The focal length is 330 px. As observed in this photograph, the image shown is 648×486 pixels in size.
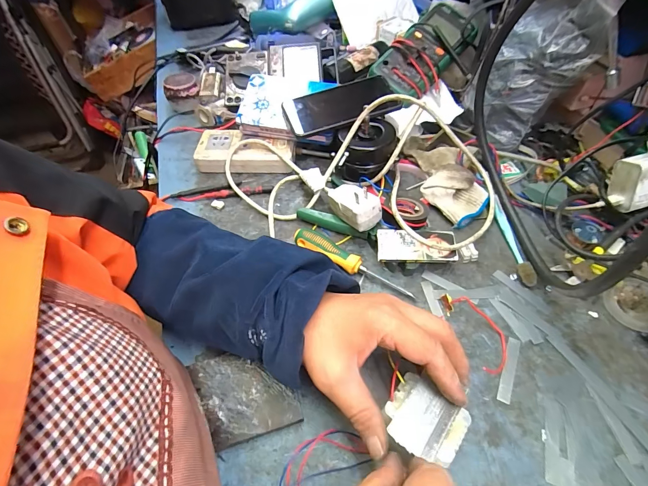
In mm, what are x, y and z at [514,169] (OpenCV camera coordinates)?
(275, -106, 479)

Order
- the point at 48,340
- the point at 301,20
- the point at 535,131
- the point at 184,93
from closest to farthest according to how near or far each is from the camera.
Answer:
the point at 48,340, the point at 535,131, the point at 184,93, the point at 301,20

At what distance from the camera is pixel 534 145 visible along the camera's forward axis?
498mm

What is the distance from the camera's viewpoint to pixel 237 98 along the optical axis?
1.799ft

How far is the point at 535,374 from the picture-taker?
12.58 inches

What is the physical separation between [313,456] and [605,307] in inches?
13.20

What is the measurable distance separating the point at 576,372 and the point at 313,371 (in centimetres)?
25.8

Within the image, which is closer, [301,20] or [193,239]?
[193,239]

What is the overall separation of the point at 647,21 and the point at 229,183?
54.3cm

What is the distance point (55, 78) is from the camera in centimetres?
153.4

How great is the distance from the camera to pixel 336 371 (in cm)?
24.7

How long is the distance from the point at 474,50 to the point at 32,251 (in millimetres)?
668

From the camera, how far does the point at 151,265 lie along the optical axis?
31.8 cm

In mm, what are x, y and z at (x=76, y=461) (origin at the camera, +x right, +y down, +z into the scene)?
(-122, 108, 164)

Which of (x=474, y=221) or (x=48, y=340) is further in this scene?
(x=474, y=221)

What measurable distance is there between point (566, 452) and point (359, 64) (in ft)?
2.050

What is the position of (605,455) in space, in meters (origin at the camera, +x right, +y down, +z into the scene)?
(0.235, 0.177, 0.277)

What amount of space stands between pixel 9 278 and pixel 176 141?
0.453 meters

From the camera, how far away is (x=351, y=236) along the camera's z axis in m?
0.426

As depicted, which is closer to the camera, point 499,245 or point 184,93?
point 499,245

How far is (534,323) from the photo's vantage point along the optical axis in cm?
34.9

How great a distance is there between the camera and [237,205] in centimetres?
47.5

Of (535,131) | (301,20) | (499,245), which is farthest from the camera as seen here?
(301,20)
